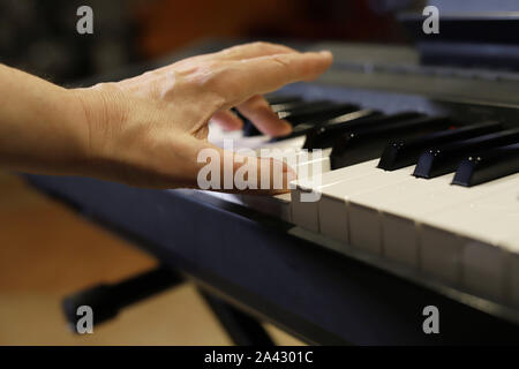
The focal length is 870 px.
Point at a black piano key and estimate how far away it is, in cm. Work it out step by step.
Position in the image: (421, 144)
Edge pixels: (378, 163), (502, 125)
Size in the image = sqrt((502 - 378)^2 + (163 - 125)^2) = 130 px
Physical size ≈ 7.5 cm
Distance = focal length * physical size / size in the image = 870 * 7.5 / 130 = 50.2 cm
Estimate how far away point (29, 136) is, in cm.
47.0
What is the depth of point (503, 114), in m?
0.548
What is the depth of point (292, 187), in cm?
47.7
